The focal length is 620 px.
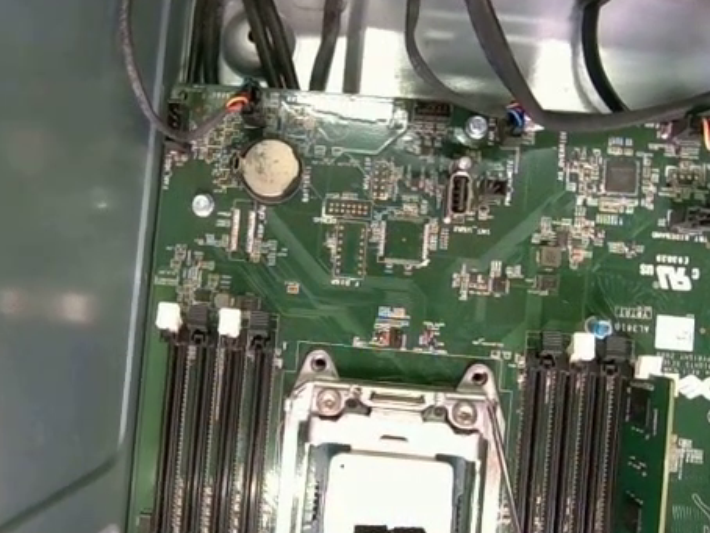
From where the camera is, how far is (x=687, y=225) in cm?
21.3

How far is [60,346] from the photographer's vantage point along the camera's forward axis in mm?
163

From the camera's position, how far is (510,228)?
218 mm

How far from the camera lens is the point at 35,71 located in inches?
5.61

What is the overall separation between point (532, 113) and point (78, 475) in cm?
17.9

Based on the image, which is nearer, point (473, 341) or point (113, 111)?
point (113, 111)

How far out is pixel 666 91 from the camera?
0.234 metres

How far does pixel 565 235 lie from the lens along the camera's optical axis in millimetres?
217

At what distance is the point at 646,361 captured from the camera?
193 mm

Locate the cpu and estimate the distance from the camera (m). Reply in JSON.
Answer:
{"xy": [391, 490], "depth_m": 0.204}

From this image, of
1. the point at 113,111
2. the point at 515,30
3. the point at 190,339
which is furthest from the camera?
the point at 515,30

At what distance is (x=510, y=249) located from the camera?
0.714 feet

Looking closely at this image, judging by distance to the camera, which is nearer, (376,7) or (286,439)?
(286,439)

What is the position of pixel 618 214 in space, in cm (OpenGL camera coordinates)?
(9.2, 1.8, -21.8)

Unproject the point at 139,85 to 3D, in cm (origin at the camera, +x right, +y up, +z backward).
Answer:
(-6.5, 5.5, -18.7)

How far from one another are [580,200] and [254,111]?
11.8 cm

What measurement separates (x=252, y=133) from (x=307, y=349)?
0.079 meters

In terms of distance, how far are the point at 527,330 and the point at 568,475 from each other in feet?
0.167
